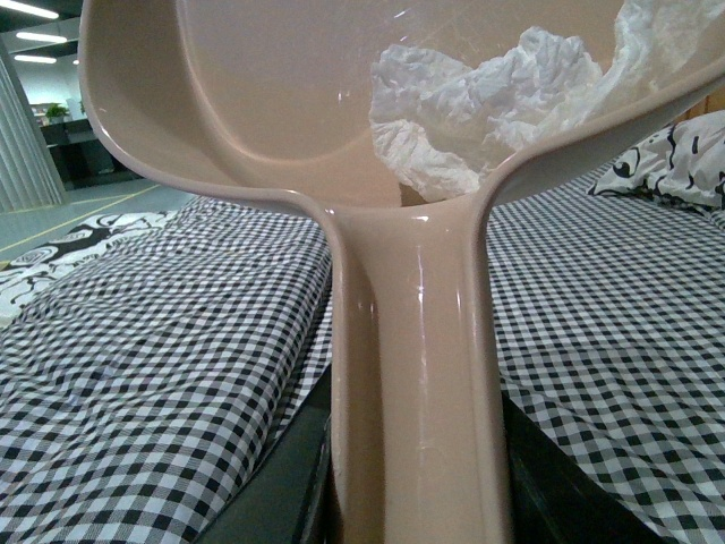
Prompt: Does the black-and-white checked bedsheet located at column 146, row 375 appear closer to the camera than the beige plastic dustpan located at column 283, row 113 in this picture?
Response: no

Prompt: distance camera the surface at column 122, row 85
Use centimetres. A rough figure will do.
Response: 18 centimetres

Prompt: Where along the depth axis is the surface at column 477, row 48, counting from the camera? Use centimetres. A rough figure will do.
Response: 16 centimetres

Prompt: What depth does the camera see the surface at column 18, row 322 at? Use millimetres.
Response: 717 millimetres

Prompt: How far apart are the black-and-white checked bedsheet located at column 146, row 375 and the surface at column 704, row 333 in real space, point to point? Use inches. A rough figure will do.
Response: 26 inches

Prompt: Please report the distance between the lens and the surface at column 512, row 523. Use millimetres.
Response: 71 millimetres

